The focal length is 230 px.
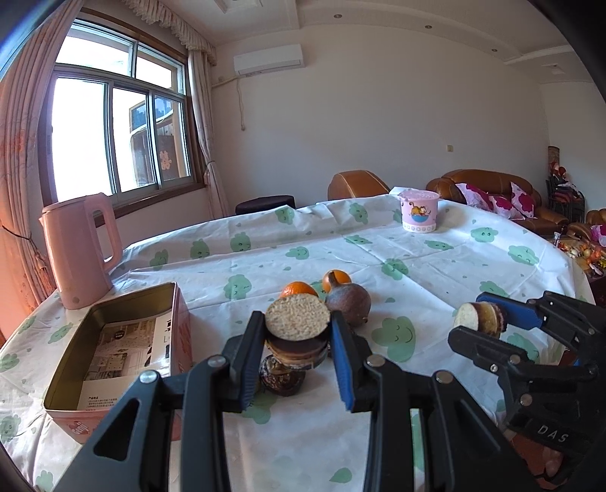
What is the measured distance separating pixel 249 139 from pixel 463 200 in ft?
8.059

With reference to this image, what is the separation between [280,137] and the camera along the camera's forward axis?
2.331m

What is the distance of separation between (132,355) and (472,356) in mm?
320

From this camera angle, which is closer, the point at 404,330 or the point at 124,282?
the point at 404,330

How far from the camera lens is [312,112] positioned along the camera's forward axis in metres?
2.198

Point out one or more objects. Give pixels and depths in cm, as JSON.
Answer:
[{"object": "open pink tin", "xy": [114, 352], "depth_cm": 20.5}]

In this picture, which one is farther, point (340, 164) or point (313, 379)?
point (340, 164)

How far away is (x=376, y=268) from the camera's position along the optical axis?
0.334 metres

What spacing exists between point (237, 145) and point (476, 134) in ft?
10.196

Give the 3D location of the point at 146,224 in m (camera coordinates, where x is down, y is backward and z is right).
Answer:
(-0.246, -1.394, -1.068)

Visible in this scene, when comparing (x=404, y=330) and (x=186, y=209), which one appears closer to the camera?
(x=404, y=330)

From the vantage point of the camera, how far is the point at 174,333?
0.183 m

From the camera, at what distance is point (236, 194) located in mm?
2570

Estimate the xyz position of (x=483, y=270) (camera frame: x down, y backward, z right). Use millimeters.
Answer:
(18, -280, 299)

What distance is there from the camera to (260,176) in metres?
2.499

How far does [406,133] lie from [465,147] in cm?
90.4

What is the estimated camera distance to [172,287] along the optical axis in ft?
0.906

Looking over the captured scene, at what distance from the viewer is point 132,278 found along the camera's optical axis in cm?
40.1
